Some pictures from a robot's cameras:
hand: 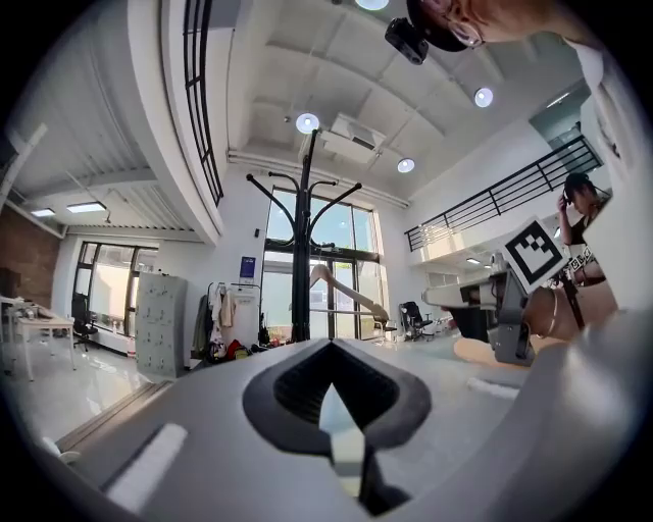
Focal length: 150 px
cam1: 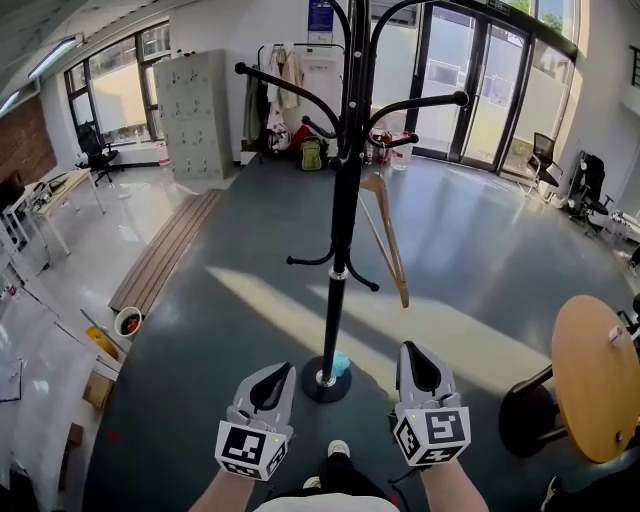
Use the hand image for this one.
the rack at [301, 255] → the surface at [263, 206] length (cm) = 381
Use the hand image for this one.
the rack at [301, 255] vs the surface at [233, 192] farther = surface at [233, 192]
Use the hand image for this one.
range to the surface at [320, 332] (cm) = 371
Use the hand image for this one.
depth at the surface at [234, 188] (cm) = 343
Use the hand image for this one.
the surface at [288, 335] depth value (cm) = 329
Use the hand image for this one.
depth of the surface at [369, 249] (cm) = 497
